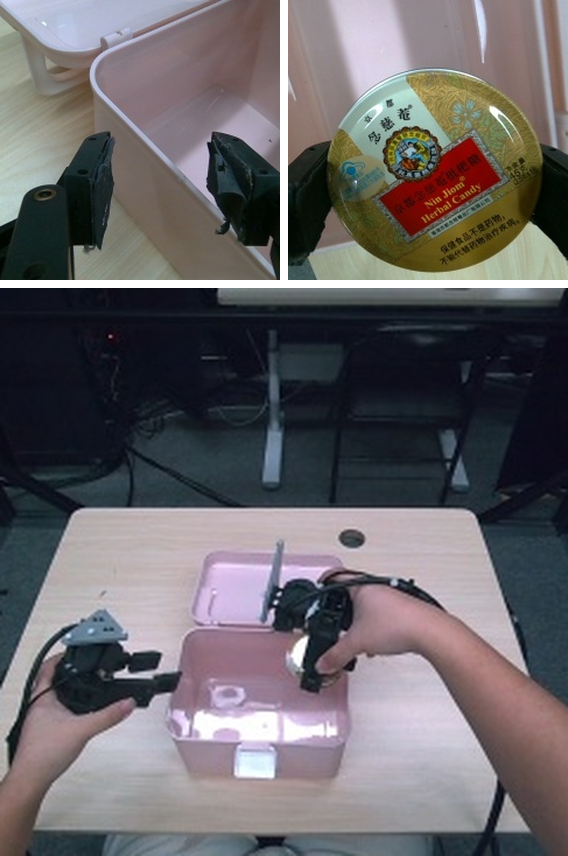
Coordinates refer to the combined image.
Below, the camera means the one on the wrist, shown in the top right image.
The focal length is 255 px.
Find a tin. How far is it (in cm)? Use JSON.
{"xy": [433, 169], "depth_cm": 7.1}
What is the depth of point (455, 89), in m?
0.066
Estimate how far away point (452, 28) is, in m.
0.228
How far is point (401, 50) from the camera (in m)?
0.233
